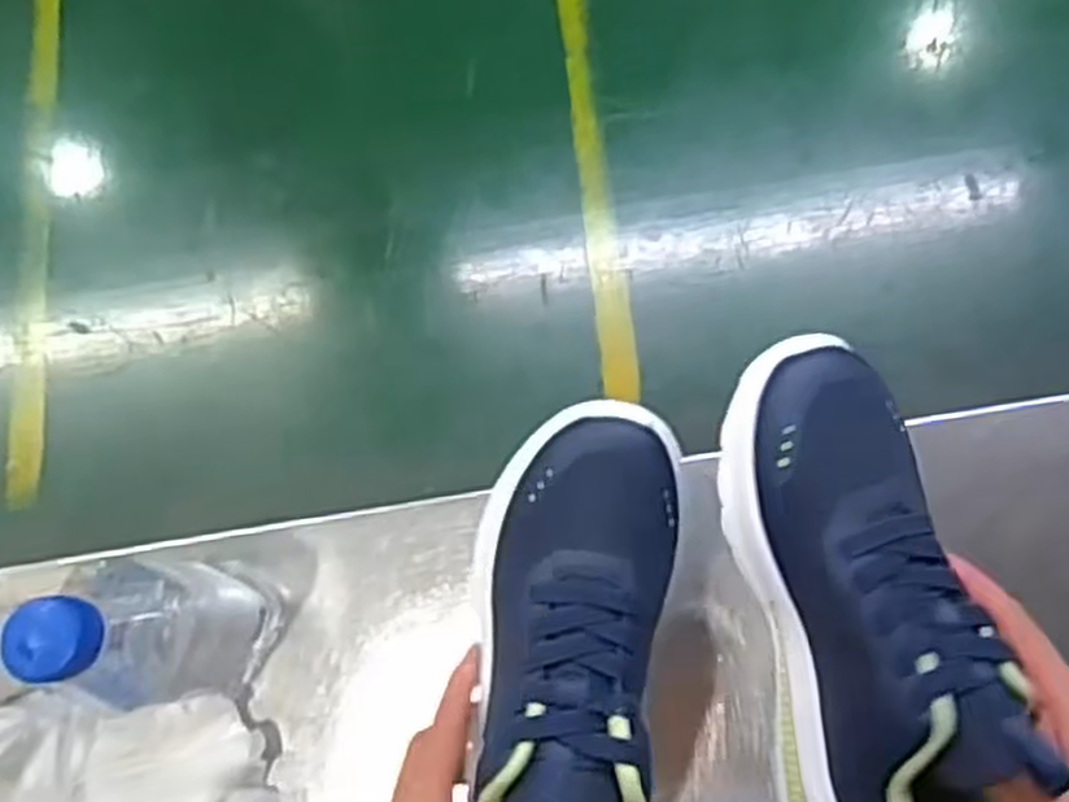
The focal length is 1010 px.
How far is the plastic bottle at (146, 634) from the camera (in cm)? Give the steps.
Edges: (2, 625), (281, 639)
Real span ≈ 12.7 cm
Span in pixels = √((281 - 2)² + (639 - 625)²) = 279 px
Depth = focal length × real span / span in pixels = 1010 × 12.7 / 279 = 46.0 cm
